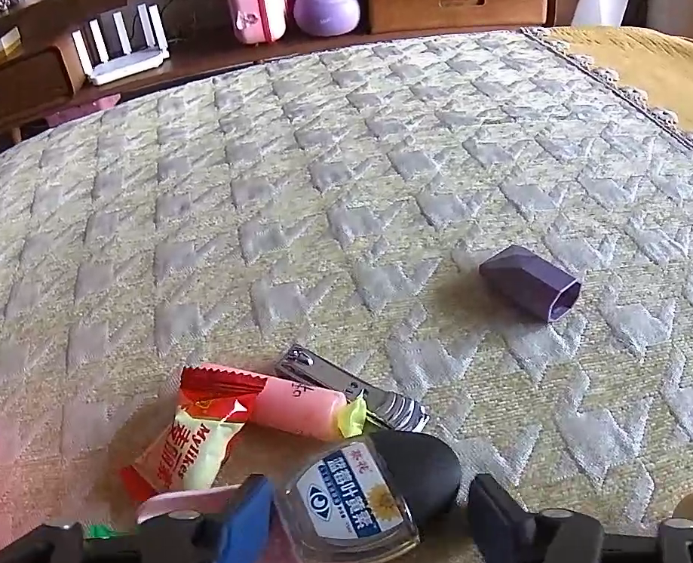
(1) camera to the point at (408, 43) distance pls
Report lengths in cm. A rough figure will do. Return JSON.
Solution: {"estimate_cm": 44}
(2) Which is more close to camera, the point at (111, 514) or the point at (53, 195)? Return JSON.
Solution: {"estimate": "point at (111, 514)"}
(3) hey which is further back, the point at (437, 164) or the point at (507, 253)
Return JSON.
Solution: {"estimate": "point at (437, 164)"}
